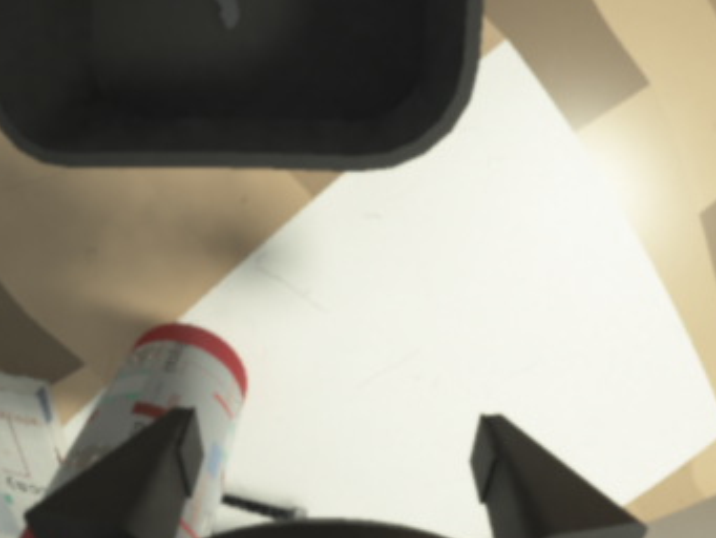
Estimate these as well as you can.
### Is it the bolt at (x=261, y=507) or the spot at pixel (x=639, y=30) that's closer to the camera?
the spot at pixel (x=639, y=30)

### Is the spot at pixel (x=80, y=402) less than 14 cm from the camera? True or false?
false

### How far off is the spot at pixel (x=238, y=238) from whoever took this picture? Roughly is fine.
around 20 cm

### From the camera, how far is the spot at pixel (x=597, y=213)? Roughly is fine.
around 20 cm

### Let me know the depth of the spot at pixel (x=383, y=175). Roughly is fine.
around 19 cm

